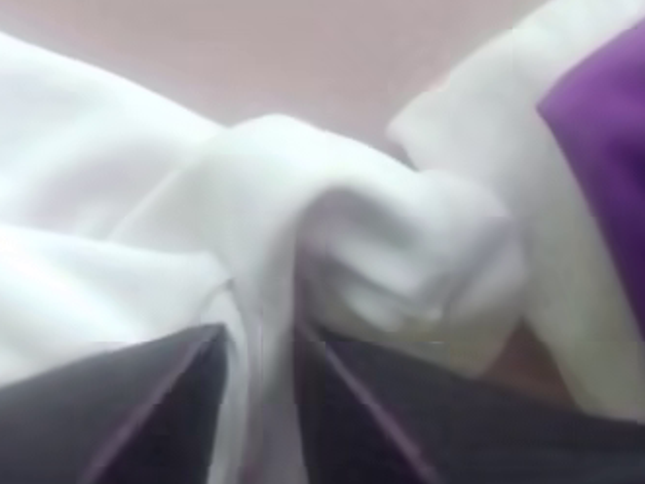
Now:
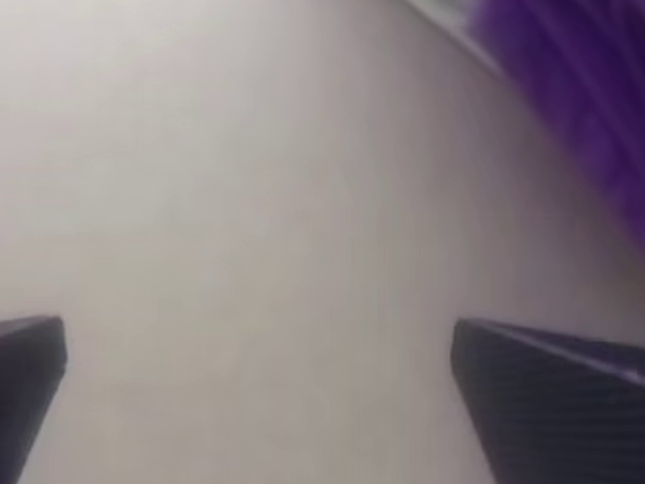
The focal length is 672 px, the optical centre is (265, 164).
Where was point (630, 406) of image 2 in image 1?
on the gripper
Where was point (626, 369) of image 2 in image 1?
on the gripper
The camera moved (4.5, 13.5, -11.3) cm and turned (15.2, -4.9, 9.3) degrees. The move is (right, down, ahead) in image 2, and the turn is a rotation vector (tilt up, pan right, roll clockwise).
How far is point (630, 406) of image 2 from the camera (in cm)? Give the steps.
Match in image 1: it moves with the camera, so can't triangulate
Depth ≈ 6.2 cm
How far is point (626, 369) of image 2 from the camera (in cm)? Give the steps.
Match in image 1: it moves with the camera, so can't triangulate
Depth ≈ 6.5 cm
